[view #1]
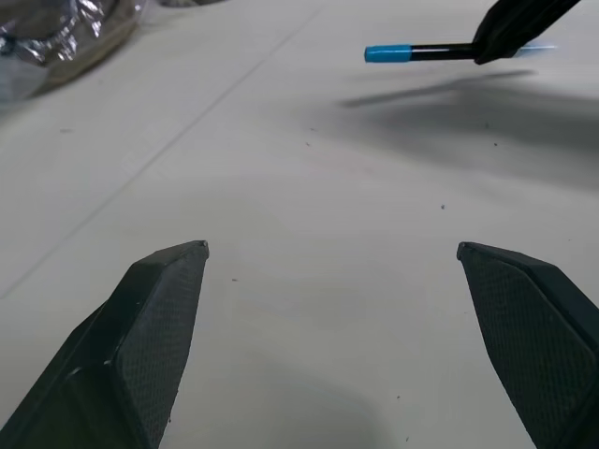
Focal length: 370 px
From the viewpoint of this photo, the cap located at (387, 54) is 0.27 m away.
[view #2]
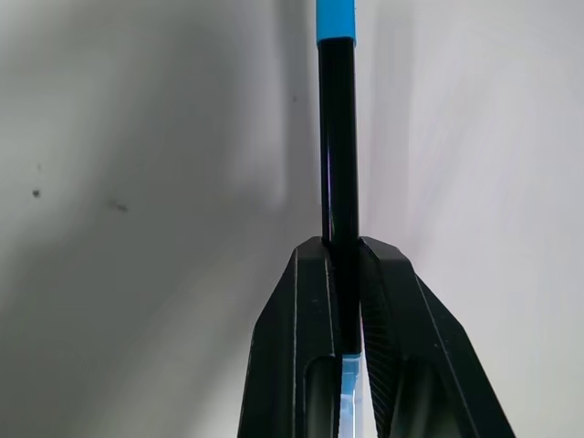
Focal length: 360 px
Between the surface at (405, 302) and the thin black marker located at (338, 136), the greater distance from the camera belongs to the thin black marker located at (338, 136).
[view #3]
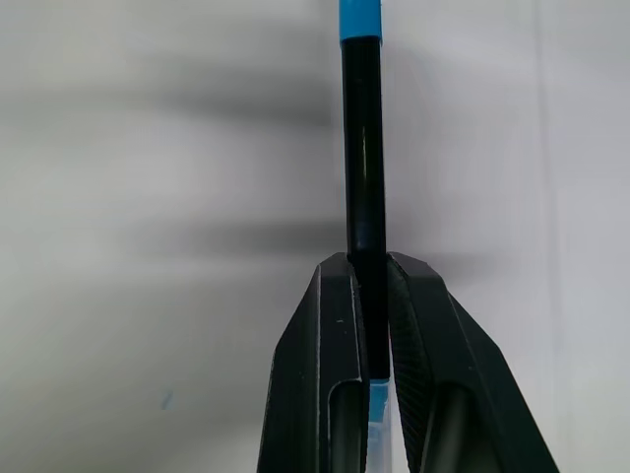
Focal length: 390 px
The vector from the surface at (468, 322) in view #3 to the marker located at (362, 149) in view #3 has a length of 0.05 m.
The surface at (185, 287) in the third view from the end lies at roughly 0.09 m from the camera.
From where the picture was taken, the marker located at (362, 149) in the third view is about 0.09 m away.
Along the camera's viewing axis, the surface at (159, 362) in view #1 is 0.07 m out.
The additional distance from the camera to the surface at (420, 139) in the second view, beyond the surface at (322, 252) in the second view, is 0.06 m.
